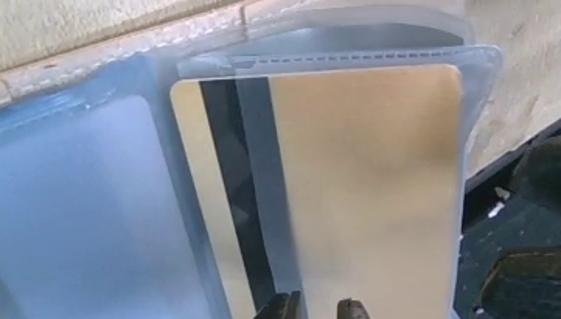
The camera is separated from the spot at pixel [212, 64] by 13 cm.
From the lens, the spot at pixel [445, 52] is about 13 cm away.
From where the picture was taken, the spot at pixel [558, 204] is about 13 cm away.
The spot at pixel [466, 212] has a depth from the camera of 21 cm.
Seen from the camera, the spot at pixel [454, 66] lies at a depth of 13 cm.
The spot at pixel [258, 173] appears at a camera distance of 14 cm.
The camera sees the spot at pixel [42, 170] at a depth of 12 cm.
